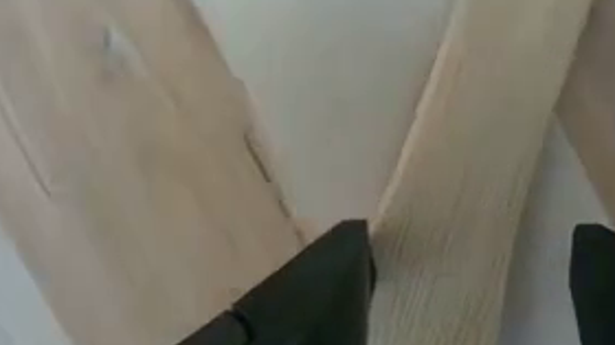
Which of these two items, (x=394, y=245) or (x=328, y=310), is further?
(x=394, y=245)

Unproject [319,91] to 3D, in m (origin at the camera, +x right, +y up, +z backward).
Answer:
(0.002, 0.013, -0.114)

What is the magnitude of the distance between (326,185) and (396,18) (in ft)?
0.10

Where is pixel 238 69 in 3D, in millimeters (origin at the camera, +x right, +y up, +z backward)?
(-10, 16, -114)

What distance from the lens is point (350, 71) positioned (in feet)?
0.37

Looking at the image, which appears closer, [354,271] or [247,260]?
[354,271]

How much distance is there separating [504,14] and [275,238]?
5.1cm

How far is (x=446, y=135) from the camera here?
0.11 meters

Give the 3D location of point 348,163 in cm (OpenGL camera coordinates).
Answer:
(0.7, 0.2, -11.5)

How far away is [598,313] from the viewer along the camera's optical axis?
9.1 centimetres

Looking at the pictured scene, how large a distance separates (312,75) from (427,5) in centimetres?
2.1

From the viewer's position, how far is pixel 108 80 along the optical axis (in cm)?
11.5

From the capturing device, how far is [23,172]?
0.385 ft

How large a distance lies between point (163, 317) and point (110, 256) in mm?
13

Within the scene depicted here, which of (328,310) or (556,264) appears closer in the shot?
(328,310)

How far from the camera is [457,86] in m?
0.11

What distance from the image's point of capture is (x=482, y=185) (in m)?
0.11

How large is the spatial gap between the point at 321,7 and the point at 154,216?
0.04 metres

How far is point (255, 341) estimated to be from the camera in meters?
0.07

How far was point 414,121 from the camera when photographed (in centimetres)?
11.3

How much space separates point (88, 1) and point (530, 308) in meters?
0.09
